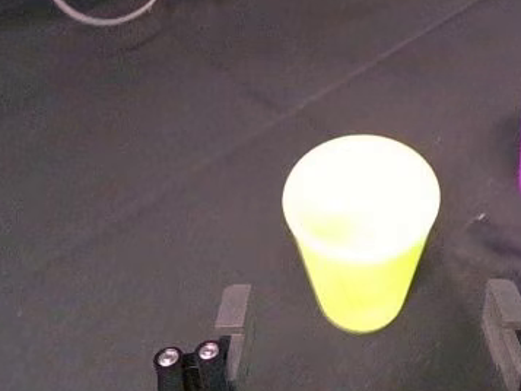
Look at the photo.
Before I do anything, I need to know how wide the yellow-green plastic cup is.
Roughly 5.9cm.

